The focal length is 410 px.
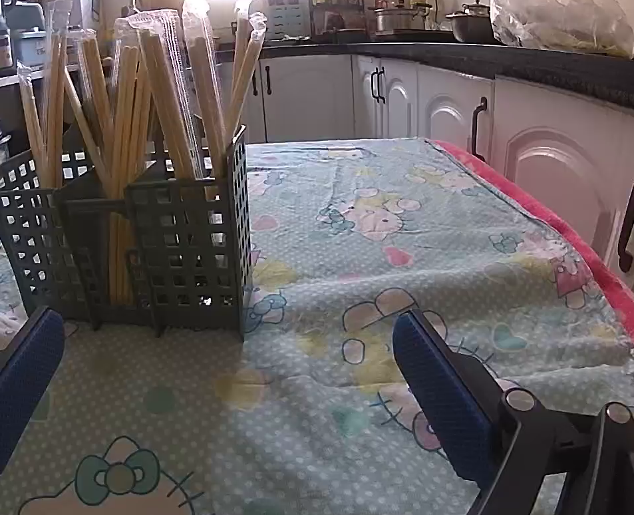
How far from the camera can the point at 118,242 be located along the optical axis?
234 mm

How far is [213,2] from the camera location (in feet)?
6.356

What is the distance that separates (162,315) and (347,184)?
0.311 metres

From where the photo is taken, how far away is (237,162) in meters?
0.228

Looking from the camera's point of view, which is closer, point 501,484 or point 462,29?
point 501,484

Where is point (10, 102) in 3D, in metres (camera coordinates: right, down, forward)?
(-1.434, -0.710, 1.430)

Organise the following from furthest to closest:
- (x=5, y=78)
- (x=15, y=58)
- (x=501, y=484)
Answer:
1. (x=15, y=58)
2. (x=5, y=78)
3. (x=501, y=484)

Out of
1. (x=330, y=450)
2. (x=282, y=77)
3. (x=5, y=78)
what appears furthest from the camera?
(x=282, y=77)

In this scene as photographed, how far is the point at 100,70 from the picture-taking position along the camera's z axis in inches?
9.32

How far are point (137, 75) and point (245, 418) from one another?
0.231 metres

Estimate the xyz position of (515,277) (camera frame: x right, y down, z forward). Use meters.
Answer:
(0.156, 0.020, 0.292)

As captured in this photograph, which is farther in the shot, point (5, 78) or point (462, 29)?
point (5, 78)

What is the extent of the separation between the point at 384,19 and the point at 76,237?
1678 mm

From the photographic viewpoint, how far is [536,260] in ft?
1.005

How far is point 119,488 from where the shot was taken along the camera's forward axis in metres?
0.153

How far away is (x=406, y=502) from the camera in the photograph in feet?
0.505

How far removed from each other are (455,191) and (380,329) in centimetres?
27.6

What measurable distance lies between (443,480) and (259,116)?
175.4 centimetres

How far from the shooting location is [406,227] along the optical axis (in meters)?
0.395

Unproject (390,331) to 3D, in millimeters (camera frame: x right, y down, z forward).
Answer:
(49, 48, 263)

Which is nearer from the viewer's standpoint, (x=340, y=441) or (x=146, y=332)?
(x=340, y=441)

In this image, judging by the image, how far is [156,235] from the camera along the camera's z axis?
22.7 cm

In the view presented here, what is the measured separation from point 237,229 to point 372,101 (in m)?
1.363
